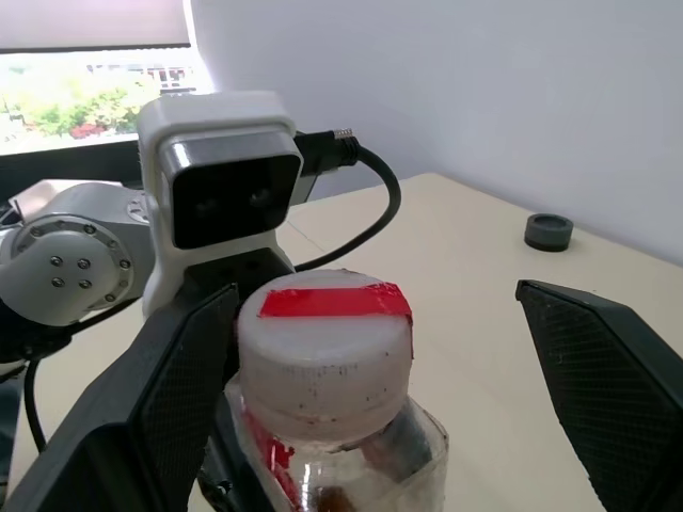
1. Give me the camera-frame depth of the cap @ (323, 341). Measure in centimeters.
Looks like 8.6 centimeters.
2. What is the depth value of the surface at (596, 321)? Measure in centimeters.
About 7.4 centimeters.
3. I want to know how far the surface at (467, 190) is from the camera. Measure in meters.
About 0.774 meters from the camera.
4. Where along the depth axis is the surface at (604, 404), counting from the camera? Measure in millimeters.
It's roughly 71 millimeters from the lens.
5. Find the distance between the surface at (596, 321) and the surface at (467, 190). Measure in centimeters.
It's about 74.0 centimeters.
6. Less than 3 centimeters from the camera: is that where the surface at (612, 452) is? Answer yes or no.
no
